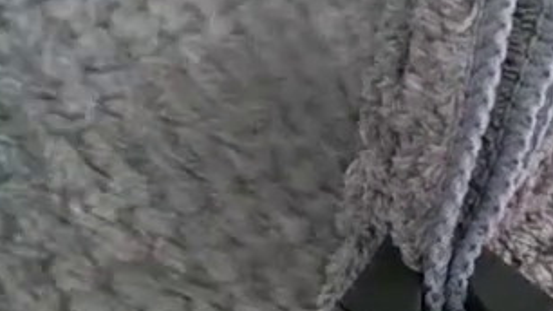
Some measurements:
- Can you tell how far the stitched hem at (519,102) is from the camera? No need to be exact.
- Approx. 9cm
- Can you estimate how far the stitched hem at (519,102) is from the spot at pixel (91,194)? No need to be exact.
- Approx. 9cm
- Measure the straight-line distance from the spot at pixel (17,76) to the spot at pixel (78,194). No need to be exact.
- Approx. 3cm
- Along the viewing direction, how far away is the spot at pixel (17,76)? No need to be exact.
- Approx. 13cm
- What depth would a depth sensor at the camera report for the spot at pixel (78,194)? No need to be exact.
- Approx. 13cm
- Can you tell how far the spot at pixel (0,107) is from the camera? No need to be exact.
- Approx. 13cm
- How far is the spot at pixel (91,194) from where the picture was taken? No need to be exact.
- Approx. 13cm
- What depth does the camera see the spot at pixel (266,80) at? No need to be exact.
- Approx. 14cm
